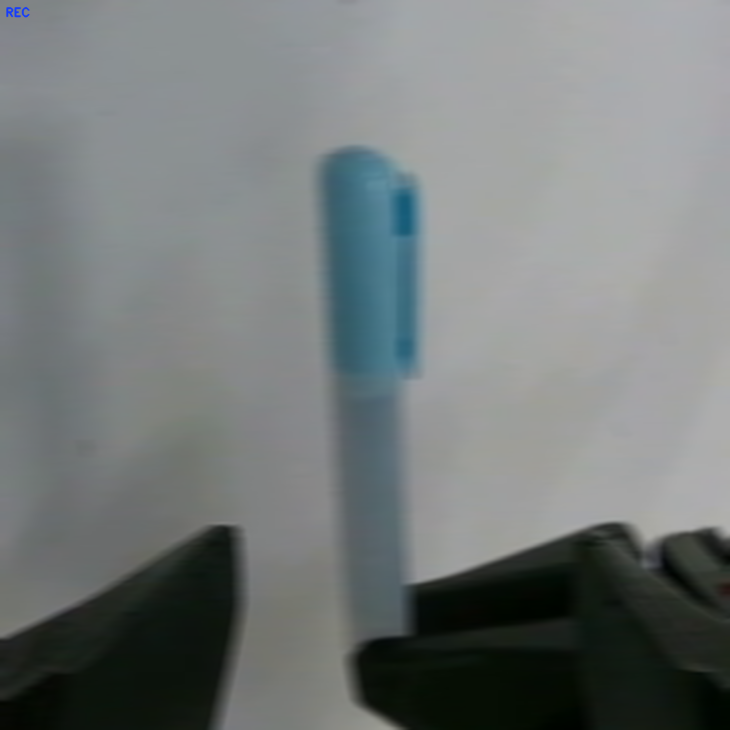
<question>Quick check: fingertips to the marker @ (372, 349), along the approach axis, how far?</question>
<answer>4 centimetres.</answer>
